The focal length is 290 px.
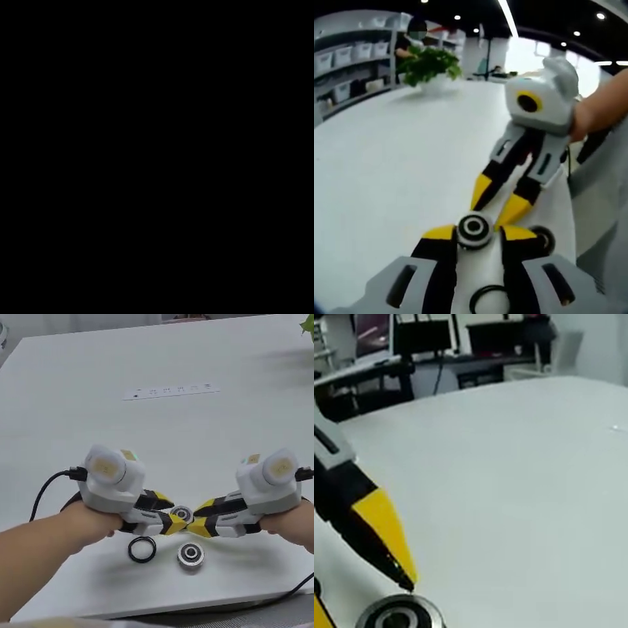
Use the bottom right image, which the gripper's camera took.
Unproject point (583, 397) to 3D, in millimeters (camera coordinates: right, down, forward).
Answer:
(282, -188, 667)

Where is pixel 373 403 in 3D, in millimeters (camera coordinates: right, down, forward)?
(-829, -615, 2420)

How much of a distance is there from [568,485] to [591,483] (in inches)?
1.07

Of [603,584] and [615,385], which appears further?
[615,385]

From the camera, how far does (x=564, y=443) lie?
0.366m

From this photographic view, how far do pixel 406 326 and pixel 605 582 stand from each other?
258.3 centimetres

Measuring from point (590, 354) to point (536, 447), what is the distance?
1968 mm

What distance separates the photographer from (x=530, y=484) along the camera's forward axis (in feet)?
0.881

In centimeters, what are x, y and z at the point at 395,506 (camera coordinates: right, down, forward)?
(-6.5, 3.0, 24.3)

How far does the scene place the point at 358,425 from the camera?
1.715 feet

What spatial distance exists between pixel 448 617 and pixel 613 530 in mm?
143

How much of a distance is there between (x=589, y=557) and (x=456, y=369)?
1.992m

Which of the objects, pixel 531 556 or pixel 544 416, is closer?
pixel 531 556

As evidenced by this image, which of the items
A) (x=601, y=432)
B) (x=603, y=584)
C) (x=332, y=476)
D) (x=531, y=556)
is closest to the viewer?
(x=332, y=476)

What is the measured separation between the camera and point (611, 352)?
5.998ft

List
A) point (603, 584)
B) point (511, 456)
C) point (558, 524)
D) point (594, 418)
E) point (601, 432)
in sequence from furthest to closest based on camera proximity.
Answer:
point (594, 418), point (601, 432), point (511, 456), point (558, 524), point (603, 584)

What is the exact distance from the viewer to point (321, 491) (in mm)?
130

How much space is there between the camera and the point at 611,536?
0.642 feet

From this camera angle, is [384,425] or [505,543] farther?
[384,425]

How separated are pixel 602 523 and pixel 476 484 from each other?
0.395 feet

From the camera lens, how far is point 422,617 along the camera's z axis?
117mm

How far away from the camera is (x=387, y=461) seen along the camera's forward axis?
34.0cm

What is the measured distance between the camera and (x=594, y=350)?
74.54 inches
